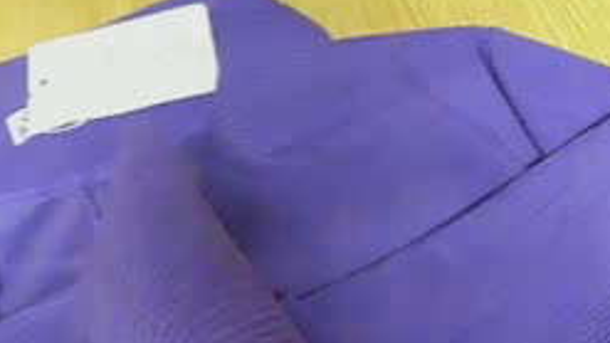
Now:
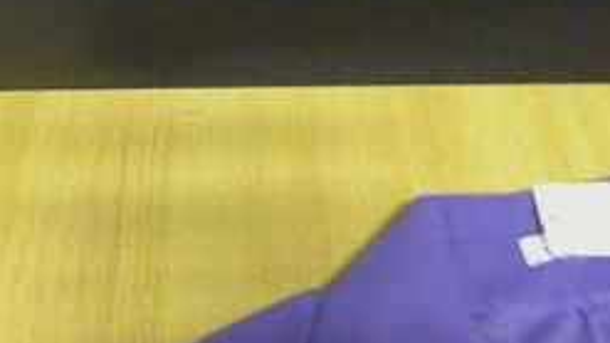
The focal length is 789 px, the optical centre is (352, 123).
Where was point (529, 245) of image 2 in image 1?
[17, 121]
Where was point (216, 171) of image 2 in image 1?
out of view
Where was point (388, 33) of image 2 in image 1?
out of view
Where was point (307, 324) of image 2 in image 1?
out of view
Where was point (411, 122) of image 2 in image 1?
out of view
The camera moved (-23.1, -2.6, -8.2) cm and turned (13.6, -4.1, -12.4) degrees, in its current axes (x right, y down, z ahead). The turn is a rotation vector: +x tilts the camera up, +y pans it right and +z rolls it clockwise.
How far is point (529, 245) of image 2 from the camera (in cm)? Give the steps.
In image 1: (17, 121)
Lens distortion: too large to triangulate
Depth by eye ≈ 42.1 cm
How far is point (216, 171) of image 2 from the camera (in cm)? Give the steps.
In image 1: out of view, so can't triangulate
Depth by eye ≈ 45.3 cm
